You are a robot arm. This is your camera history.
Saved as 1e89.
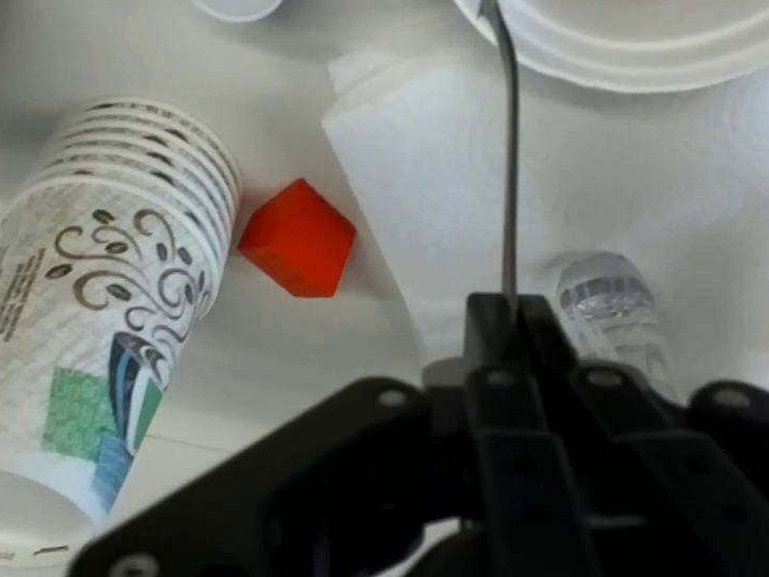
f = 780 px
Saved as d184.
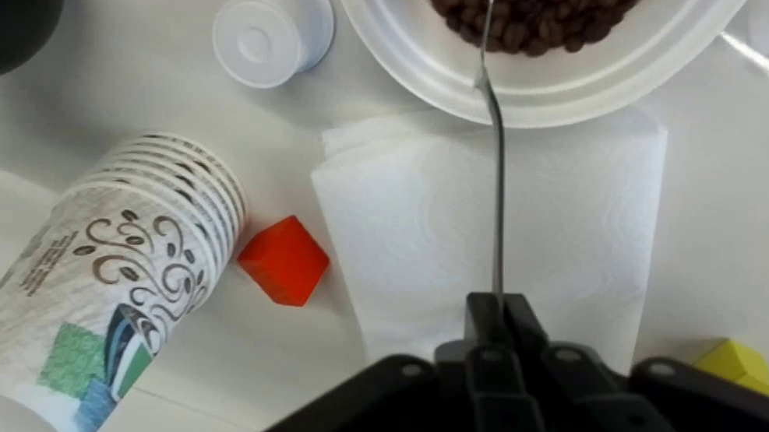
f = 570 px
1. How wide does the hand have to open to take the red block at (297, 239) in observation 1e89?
5.0 cm
